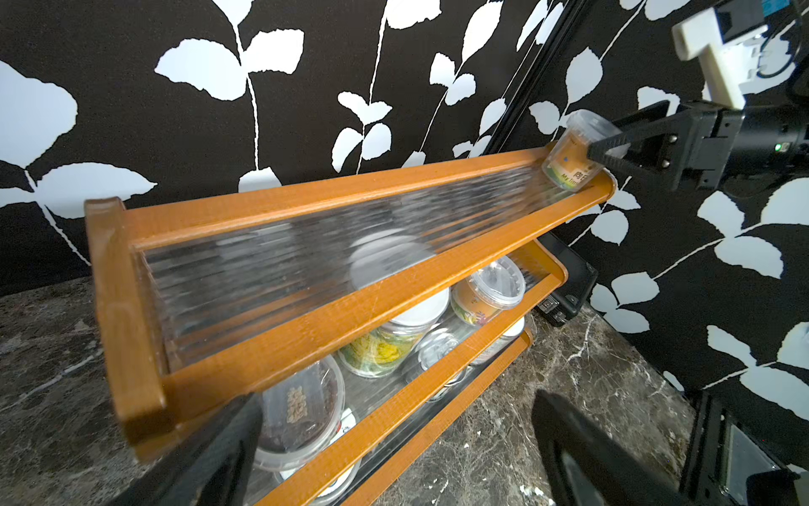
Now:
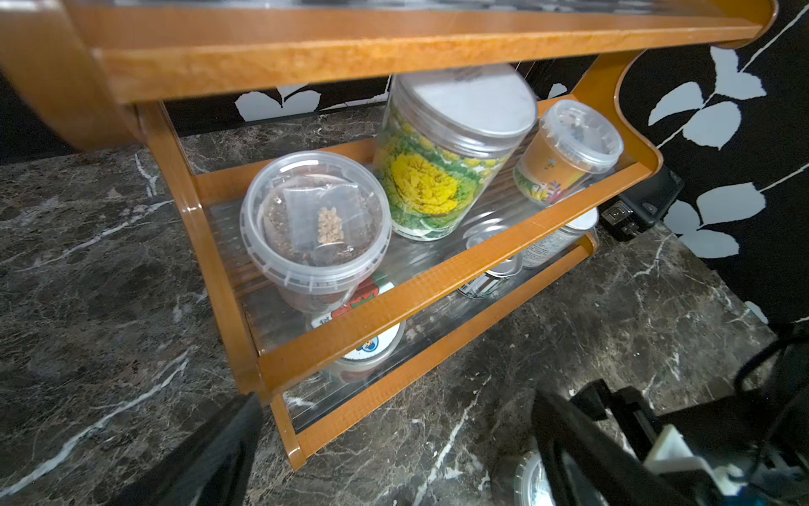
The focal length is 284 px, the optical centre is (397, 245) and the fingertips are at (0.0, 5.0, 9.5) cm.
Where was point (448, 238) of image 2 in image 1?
[401, 364]
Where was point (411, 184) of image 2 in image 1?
[362, 346]
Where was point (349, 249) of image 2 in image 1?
[311, 427]
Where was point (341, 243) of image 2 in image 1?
[306, 421]
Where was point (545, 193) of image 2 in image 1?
[474, 318]
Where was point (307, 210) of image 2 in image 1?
[279, 393]
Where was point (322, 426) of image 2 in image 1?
out of view
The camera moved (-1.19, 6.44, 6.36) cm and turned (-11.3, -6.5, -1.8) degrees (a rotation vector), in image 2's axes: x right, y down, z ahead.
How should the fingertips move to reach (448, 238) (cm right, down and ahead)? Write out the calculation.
Same point in image 1: (401, 364)
Lens distortion: small, but non-square pixels can throw off triangulation
Depth ~ 22.9 cm
Right of the camera = (x - centre x) * depth / focal length = (448 - 397) * 22.9 / 284 = 4.1 cm
Down from the camera = (y - centre y) * depth / focal length = (238 - 245) * 22.9 / 284 = -0.6 cm
Offset = (right, down, depth) - fingertips = (4.1, -0.6, 22.9) - (0.0, 5.0, 9.5) = (4.1, -5.6, 13.4) cm
Between the fingers? no
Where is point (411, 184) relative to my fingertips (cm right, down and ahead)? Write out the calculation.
Same point in image 1: (362, 346)
Lens distortion: small, but non-square pixels can throw off triangulation
Depth ~ 17.7 cm
Right of the camera ~ 0.9 cm
Down from the camera ~ -3.6 cm
Offset = (right, down, depth) - fingertips = (0.9, -3.6, 17.7) - (0.0, 5.0, 9.5) = (0.9, -8.6, 8.2) cm
Between the fingers? no
